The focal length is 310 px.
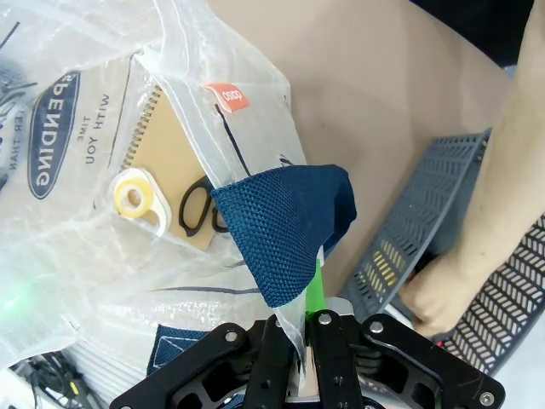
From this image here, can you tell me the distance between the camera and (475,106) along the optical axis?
336 mm

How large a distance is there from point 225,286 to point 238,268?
0.091 ft

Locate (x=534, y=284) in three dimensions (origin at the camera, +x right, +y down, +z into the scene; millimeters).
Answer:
(333, 94, 285)

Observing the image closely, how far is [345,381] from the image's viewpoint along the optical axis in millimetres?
74

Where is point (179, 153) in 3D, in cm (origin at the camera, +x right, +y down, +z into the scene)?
(-10.9, -6.5, 34.3)

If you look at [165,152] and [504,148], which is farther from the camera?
[165,152]

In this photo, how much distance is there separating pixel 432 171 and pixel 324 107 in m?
0.14

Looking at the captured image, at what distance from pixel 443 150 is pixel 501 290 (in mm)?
225

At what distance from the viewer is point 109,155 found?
32.1cm

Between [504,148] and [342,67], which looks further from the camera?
[342,67]

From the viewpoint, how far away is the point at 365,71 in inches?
13.15

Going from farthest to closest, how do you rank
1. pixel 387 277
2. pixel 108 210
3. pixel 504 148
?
pixel 108 210
pixel 387 277
pixel 504 148

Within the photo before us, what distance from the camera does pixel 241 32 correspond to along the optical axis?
32.8cm

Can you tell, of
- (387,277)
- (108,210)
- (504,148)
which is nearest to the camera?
(504,148)

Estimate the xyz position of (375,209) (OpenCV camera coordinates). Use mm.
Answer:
(128, -2, 372)

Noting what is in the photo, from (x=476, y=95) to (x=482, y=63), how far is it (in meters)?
0.05

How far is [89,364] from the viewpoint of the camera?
2.137 feet

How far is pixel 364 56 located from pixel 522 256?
1.133 feet

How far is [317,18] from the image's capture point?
32.0 cm

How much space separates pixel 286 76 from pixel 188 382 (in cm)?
33.4

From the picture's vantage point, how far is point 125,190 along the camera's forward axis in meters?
0.34

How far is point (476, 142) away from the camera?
0.803 ft
